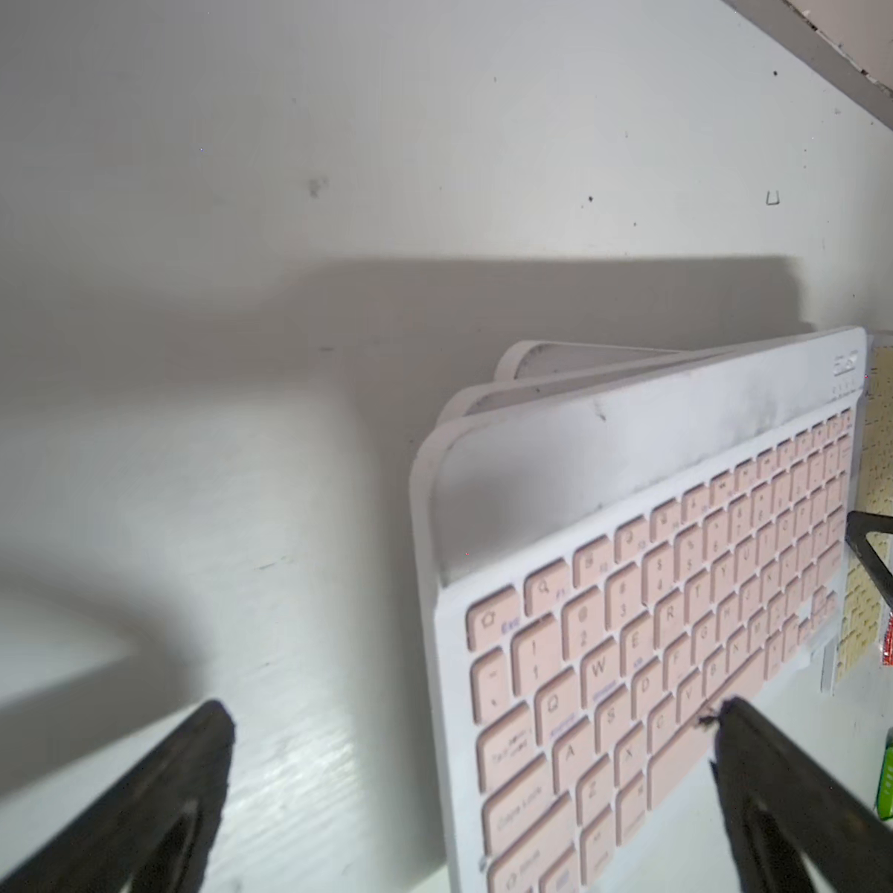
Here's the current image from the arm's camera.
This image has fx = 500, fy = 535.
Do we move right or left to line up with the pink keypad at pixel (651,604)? right
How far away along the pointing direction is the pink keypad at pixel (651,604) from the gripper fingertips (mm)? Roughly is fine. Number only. 46
